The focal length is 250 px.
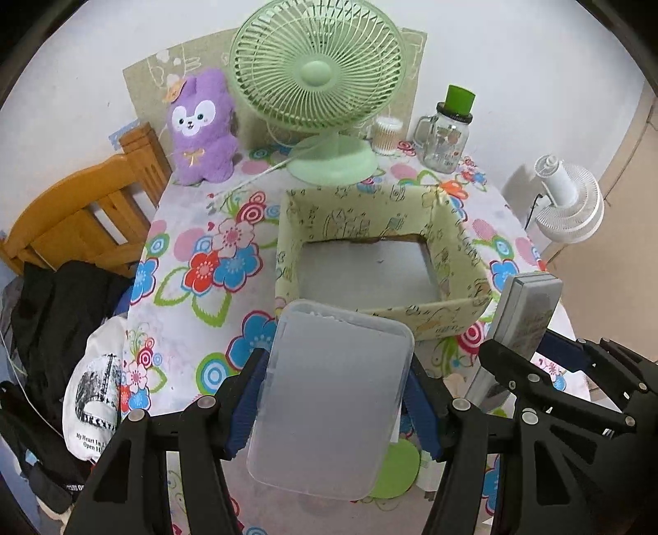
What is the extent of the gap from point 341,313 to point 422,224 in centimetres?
25.8

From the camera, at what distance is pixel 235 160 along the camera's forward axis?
0.46 m

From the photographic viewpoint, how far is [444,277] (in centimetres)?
28.2

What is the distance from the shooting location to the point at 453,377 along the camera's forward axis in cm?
24.8

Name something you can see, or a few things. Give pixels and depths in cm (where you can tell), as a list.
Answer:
- wooden chair [82,210]
- yellow carton [452,317]: 21.3 cm
- clear plastic box [333,395]
- green fan [319,87]: 22.2 cm
- white fan [568,206]
- worktop [189,313]: 29.1 cm

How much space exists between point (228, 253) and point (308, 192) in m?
0.15

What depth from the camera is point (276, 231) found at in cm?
35.8

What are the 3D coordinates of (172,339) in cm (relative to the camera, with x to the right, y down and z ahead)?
(-20.5, 6.7, 27.3)

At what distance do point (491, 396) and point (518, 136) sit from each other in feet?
2.55

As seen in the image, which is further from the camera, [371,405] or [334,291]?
[334,291]

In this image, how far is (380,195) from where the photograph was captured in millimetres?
273

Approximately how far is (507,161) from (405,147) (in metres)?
0.41

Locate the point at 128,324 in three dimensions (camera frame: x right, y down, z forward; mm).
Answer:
(-297, 54, 279)

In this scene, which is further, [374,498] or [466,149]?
[466,149]

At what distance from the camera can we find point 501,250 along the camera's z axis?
0.35m

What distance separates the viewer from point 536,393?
0.247 ft

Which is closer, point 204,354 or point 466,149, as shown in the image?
point 204,354

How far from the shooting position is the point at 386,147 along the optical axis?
1.490ft
